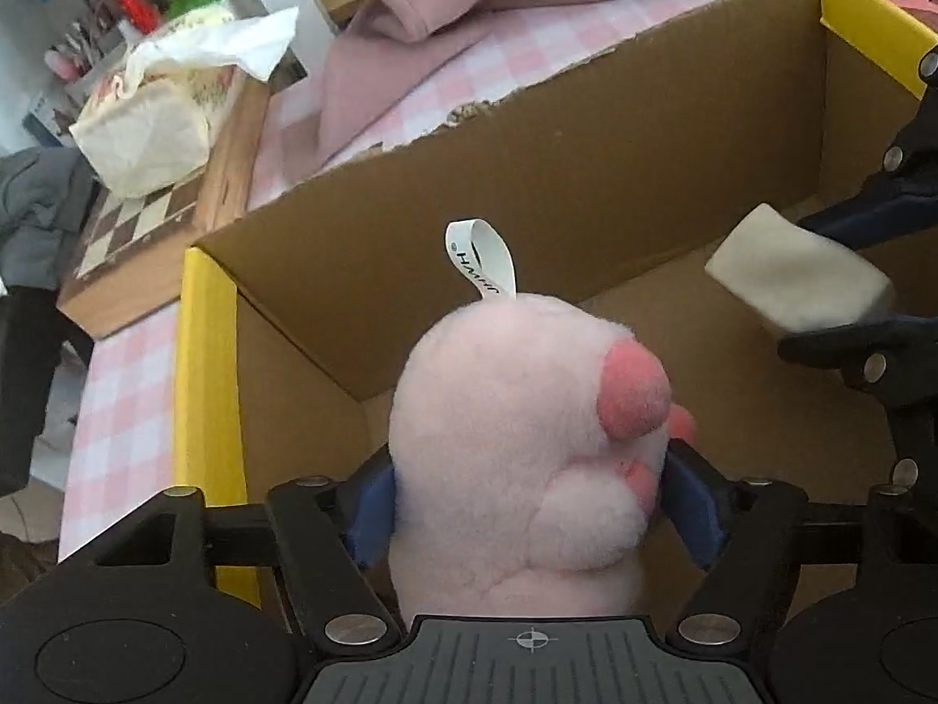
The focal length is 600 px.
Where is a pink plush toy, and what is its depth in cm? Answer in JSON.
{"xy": [517, 443], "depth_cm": 11.4}
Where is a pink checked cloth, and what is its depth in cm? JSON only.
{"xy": [451, 71], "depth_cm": 40.5}
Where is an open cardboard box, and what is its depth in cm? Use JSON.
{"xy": [533, 170], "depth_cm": 19.2}
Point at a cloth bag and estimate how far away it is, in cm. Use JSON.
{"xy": [154, 121], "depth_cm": 30.3}
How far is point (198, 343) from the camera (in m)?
0.16
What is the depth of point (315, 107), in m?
0.43
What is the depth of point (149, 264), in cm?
32.7
